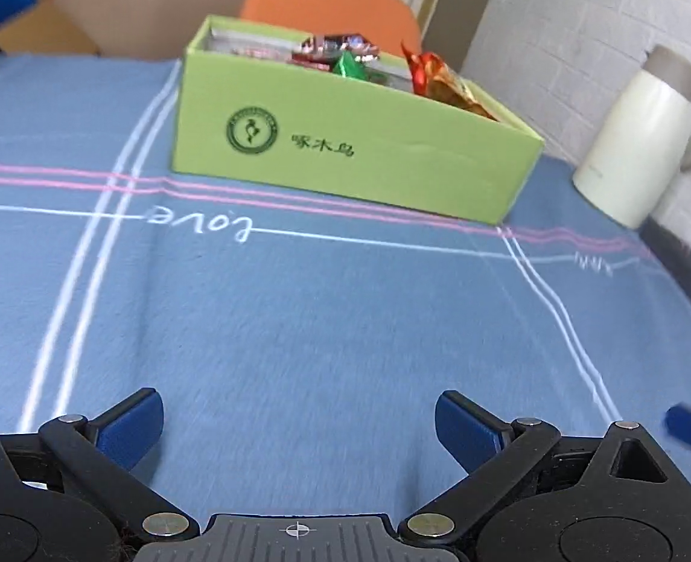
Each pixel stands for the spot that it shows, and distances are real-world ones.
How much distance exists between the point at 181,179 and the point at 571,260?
35.2cm

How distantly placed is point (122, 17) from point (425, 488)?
91.1 cm

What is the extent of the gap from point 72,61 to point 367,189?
15.90 inches

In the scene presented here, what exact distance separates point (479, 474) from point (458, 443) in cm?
5.0

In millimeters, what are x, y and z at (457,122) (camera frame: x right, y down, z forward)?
(84, -116, 310)

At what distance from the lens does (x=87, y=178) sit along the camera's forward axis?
263 millimetres

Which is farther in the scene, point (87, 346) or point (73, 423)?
point (87, 346)

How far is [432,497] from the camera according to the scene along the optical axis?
176 mm

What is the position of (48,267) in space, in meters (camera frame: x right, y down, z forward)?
(-0.154, -0.008, 0.197)

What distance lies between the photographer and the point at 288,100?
0.278m

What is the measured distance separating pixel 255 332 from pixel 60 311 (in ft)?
0.318

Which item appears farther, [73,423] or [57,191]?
[57,191]

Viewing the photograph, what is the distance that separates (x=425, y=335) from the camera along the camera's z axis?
252 millimetres

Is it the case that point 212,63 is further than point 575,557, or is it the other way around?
point 212,63

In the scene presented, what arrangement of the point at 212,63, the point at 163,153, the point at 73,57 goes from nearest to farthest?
the point at 212,63 < the point at 163,153 < the point at 73,57

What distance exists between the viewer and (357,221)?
12.64 inches

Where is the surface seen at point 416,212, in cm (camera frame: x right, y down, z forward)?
(5.8, -5.6, 36.1)

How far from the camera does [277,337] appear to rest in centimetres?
21.7

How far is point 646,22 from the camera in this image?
1.829 ft

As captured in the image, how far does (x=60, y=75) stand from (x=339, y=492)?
0.486 meters

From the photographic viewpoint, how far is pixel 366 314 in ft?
0.821

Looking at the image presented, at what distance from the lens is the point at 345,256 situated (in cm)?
28.6

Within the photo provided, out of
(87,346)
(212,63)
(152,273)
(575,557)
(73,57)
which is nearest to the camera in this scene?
(575,557)
